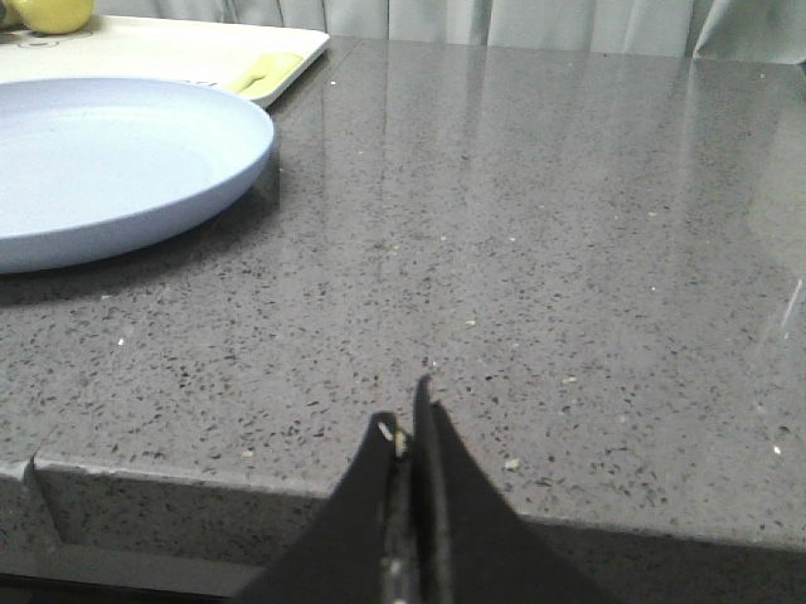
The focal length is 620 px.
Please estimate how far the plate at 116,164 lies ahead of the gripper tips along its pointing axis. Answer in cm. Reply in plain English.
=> In the gripper's forward direction, the gap from the tips to the plate at 116,164 measures 26.7 centimeters.
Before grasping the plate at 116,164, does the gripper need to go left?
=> Yep
